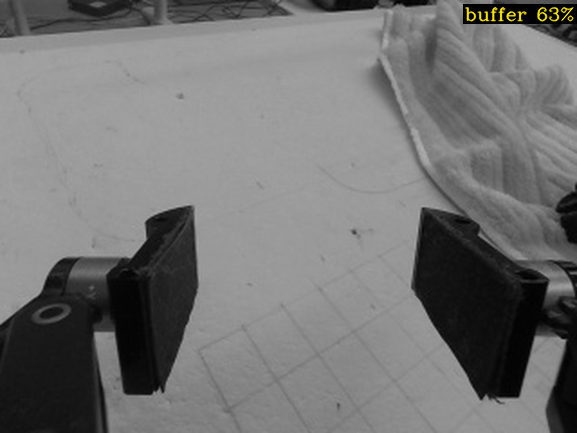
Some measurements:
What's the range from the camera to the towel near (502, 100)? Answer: 284 mm
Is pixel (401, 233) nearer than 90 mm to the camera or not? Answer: no
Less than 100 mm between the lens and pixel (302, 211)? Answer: no
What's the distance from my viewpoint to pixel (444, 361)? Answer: 162 mm
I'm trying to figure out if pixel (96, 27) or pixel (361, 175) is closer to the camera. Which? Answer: pixel (361, 175)
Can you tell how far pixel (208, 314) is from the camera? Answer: 156 mm
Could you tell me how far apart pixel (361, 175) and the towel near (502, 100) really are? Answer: 130 mm
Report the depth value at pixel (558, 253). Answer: 220 mm
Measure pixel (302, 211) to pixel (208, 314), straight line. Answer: 78 mm
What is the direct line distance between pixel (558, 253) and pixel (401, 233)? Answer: 89 mm
